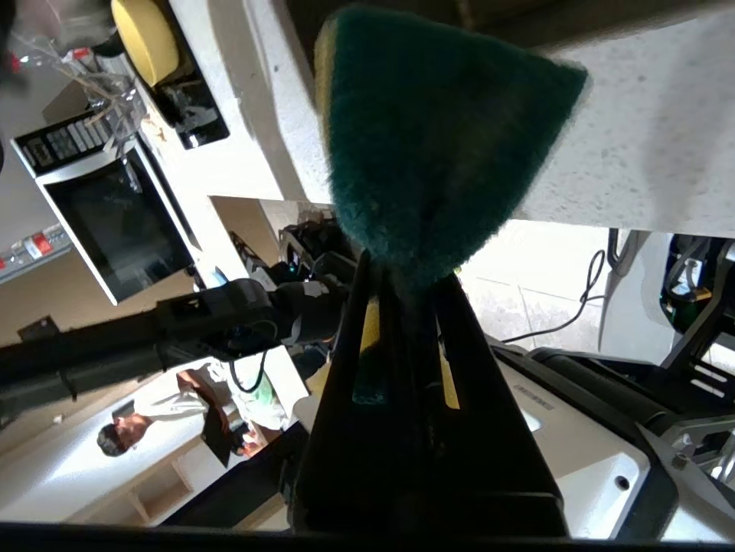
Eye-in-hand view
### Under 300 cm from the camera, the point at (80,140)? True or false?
true

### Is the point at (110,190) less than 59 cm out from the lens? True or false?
false

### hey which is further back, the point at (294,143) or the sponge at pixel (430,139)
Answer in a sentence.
Of the point at (294,143) and the sponge at pixel (430,139), the one sitting further away is the point at (294,143).

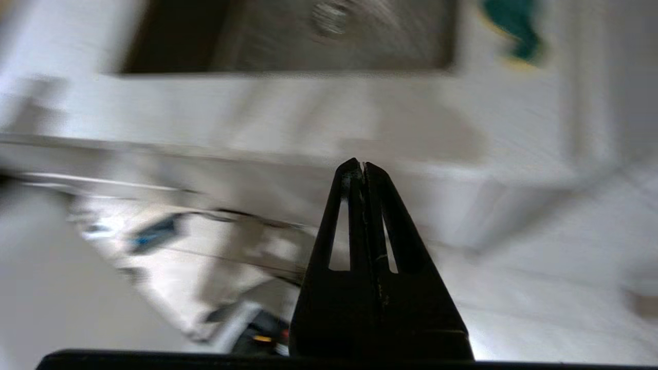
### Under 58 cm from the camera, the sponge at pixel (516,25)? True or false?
true

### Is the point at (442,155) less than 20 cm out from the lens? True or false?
false

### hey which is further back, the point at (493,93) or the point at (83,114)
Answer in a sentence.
Of the point at (493,93) and the point at (83,114), the one sitting further away is the point at (83,114).

